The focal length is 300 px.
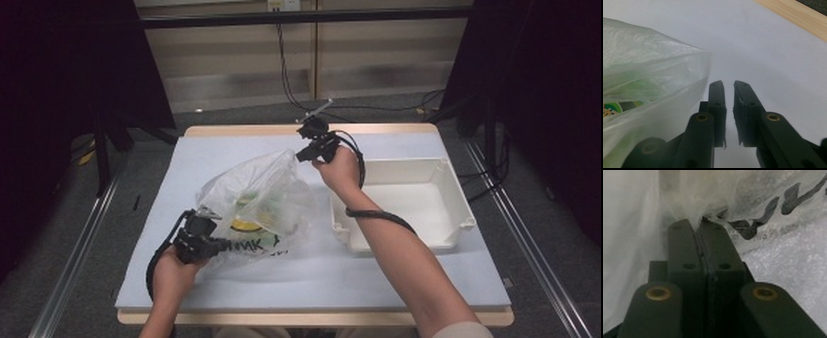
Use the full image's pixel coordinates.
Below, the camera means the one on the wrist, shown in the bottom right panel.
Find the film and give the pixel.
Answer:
[697, 217]

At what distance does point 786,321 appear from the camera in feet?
0.226

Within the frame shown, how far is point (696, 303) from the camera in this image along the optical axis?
0.271 feet

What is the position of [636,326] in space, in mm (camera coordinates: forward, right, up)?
(62, -16, -15)

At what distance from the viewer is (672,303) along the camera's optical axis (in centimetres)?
6.8

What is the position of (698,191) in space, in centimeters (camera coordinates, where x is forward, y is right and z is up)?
(12.0, -0.7, 2.5)

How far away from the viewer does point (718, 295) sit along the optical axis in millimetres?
81

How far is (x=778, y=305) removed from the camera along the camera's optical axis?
0.074 m

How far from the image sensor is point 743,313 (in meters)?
0.075

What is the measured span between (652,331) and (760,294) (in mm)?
30

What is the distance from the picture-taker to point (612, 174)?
13.3 cm

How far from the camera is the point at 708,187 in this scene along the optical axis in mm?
120
